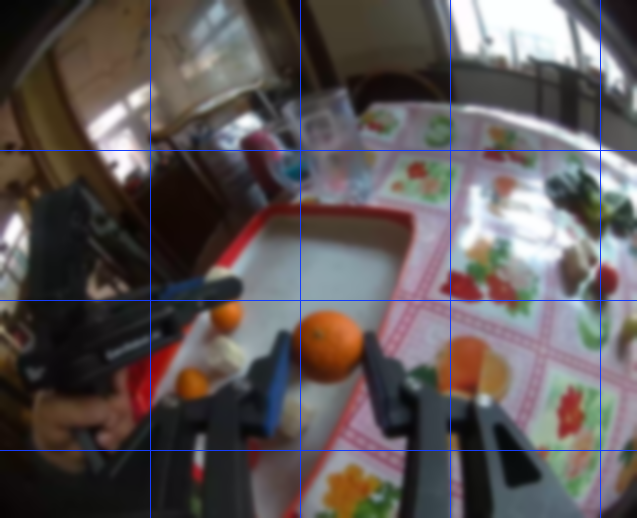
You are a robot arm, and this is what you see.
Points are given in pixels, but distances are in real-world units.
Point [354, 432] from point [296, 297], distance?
14.0 centimetres
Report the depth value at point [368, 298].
21.9 centimetres
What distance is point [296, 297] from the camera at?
24.4 centimetres
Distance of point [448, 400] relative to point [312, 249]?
22.9 centimetres
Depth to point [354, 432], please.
14.9 centimetres
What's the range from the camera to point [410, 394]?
7.1 centimetres
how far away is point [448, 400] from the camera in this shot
7.0 centimetres
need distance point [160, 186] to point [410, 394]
116.8 centimetres
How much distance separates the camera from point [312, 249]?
28.0 centimetres
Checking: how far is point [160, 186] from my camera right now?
85.6 centimetres
